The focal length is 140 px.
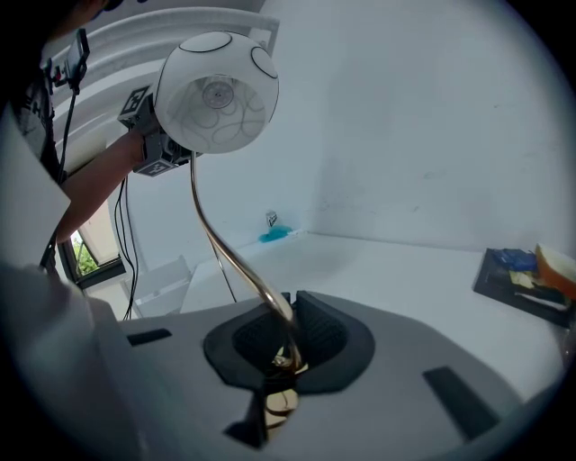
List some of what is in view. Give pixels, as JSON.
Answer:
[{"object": "dark tray", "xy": [504, 279]}, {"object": "globe shade", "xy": [216, 91]}]

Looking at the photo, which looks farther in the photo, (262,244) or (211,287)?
(262,244)

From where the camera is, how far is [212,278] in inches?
17.54

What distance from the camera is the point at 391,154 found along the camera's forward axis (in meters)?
0.292

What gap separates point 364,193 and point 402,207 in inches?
5.03

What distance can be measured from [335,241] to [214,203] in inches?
26.09

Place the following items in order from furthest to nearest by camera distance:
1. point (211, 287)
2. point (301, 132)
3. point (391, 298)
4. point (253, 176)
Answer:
point (253, 176) > point (301, 132) > point (211, 287) > point (391, 298)

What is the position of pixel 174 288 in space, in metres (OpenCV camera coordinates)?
(-0.593, 0.308, 0.531)

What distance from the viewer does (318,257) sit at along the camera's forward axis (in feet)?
1.358

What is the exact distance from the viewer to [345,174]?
0.442m

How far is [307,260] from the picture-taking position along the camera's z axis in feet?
1.371

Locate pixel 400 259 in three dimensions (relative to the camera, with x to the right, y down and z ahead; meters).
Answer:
(0.264, 0.076, 0.268)

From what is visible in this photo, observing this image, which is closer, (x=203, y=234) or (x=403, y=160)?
(x=403, y=160)

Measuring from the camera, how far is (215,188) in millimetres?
703

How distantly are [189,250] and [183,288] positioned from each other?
20.5cm

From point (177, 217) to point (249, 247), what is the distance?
43.4cm

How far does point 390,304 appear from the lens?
17.2 cm

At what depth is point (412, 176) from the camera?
265 mm
